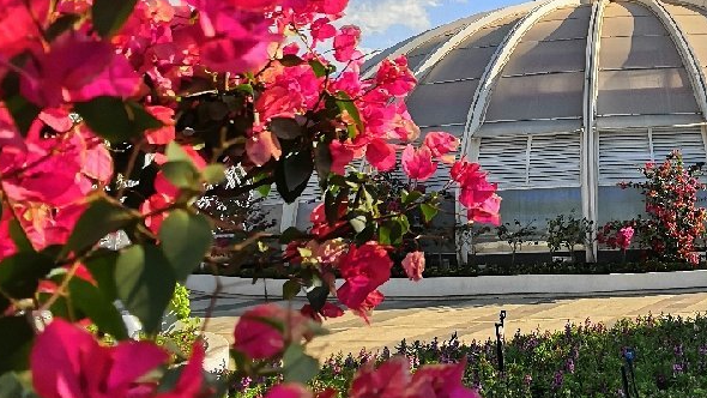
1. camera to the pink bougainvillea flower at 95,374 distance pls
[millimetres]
417
